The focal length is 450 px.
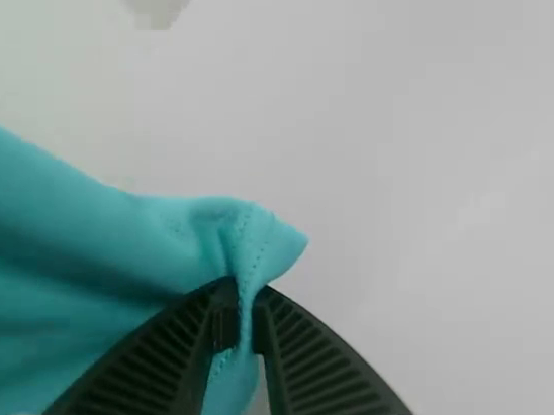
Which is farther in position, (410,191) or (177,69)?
(177,69)

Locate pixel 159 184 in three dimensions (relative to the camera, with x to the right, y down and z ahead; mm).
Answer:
(-129, -25, 498)

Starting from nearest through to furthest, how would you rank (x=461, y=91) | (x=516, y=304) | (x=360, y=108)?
1. (x=516, y=304)
2. (x=461, y=91)
3. (x=360, y=108)

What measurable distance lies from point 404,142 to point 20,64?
1.309 ft

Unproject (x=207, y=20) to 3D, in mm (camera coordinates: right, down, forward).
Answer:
(-74, -200, 489)

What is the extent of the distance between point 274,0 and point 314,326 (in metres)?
0.414

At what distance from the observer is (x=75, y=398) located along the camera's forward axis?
0.081 metres

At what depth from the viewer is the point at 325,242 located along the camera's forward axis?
388mm

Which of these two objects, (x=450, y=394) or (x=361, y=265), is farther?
(x=361, y=265)

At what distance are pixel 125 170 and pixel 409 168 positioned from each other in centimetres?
33.9

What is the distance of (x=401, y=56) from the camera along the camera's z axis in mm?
382

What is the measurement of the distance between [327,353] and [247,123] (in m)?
0.375

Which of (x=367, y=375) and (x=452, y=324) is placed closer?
(x=367, y=375)

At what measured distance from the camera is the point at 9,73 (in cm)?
47.9

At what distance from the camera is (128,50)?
515 millimetres

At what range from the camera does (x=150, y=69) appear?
20.70 inches

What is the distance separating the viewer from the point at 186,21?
1.663 ft

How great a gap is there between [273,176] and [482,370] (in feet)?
0.753

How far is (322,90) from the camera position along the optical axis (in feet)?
1.356

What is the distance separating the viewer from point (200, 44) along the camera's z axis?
1.622ft

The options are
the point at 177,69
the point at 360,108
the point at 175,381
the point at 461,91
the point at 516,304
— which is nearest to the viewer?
the point at 175,381

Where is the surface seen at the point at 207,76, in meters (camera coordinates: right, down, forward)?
(-0.074, -0.141, 0.489)

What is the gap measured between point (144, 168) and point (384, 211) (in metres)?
0.287
